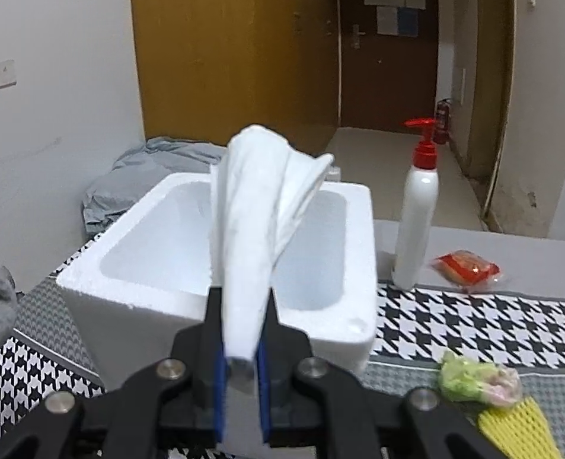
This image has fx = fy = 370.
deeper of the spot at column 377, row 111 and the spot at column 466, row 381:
spot at column 377, row 111
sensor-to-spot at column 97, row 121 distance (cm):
129
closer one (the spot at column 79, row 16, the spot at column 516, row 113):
spot at column 79, row 16
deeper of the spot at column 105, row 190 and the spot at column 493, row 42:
spot at column 493, row 42
